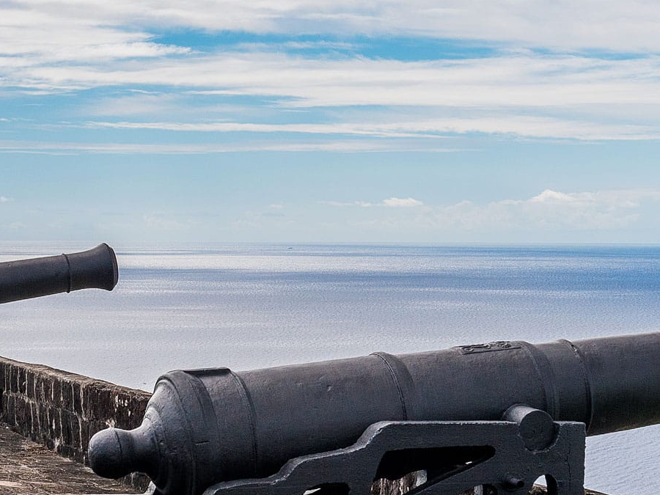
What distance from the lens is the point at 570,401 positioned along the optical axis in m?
5.79

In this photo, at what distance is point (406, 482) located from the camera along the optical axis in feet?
22.6

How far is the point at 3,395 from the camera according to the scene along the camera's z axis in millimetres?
12641

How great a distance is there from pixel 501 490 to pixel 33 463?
18.8ft

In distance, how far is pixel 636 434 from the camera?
78887 mm

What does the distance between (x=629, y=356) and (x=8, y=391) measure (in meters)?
7.57

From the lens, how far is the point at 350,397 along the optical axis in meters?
5.38

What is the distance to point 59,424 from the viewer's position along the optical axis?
1102 cm

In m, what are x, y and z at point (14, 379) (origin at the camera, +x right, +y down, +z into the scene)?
(-2.49, 1.04, 12.32)

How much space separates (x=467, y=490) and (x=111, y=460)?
4.89ft

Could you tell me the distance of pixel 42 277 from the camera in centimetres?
1471

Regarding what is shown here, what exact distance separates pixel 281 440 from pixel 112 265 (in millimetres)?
10557

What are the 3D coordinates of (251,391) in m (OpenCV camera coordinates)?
(-0.26, 0.49, 5.29)

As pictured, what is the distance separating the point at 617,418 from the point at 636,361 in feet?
0.76

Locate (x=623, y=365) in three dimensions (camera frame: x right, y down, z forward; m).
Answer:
(1.11, 0.45, 5.91)

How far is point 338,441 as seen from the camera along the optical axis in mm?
5336

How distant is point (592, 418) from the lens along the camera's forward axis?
230 inches

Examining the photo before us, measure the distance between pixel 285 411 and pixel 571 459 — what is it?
3.42ft
